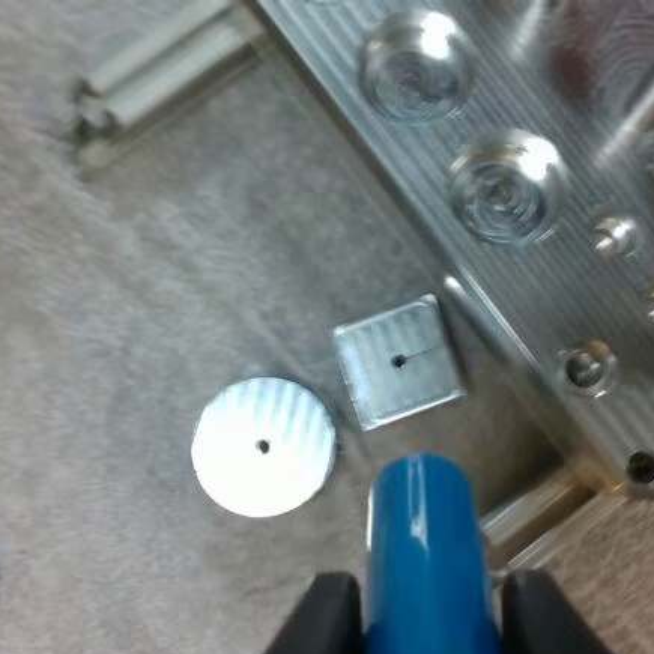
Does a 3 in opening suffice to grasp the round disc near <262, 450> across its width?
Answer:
yes
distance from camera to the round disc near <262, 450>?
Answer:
The depth is 0.326 m.
